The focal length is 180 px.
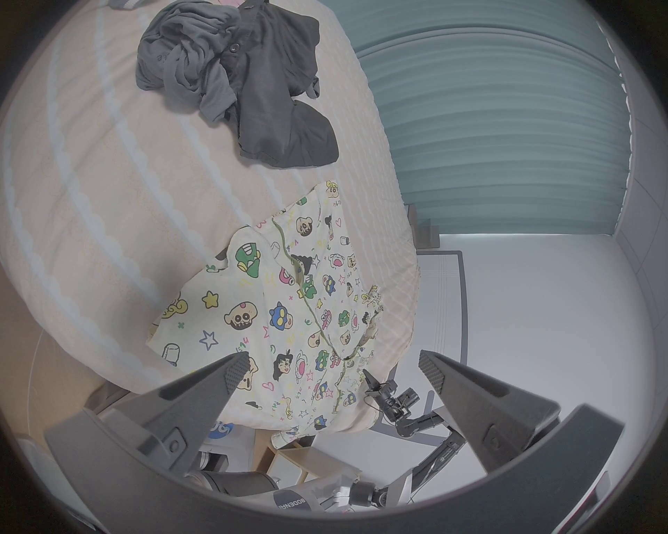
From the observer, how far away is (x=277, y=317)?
287 mm

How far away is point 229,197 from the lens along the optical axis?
0.217 m

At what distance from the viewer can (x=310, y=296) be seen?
0.355 m

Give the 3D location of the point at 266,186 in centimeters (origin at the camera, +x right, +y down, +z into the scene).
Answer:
(-11.0, -13.3, 27.0)

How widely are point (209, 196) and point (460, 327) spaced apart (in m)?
1.368

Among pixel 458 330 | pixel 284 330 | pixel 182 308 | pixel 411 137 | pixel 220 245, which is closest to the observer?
pixel 182 308

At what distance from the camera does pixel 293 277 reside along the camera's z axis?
321mm

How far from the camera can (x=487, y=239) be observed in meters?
1.395

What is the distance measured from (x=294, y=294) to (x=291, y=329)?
0.065 m

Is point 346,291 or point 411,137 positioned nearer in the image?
point 346,291

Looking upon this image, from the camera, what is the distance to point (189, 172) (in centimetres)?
16.6

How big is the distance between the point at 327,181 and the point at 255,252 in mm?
261

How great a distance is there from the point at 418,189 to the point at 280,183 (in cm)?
156.7

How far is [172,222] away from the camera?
156 mm

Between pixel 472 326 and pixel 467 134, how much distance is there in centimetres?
138.6

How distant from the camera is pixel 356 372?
0.530 m

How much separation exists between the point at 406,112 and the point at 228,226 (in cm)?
153.7

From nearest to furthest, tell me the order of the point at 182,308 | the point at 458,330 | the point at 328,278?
the point at 182,308 → the point at 328,278 → the point at 458,330

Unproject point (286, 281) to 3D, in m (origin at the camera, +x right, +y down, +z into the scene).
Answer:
(-0.081, 0.025, 0.304)

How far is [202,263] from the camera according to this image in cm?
18.9

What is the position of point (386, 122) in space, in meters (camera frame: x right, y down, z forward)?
(0.415, -1.138, 1.150)

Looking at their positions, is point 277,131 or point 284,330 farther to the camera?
point 284,330

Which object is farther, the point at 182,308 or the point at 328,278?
the point at 328,278
